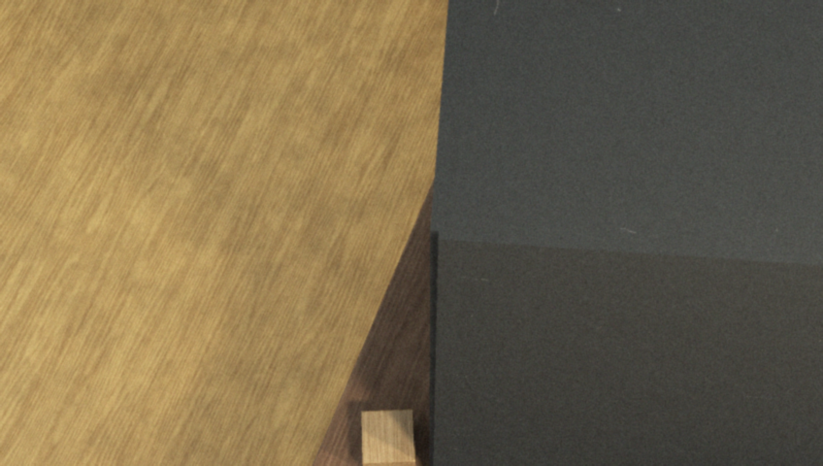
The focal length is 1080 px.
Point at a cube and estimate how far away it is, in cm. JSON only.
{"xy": [388, 438], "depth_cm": 100.0}
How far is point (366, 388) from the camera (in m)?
1.068
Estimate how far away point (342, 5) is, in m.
2.023
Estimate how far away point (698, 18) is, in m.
0.506
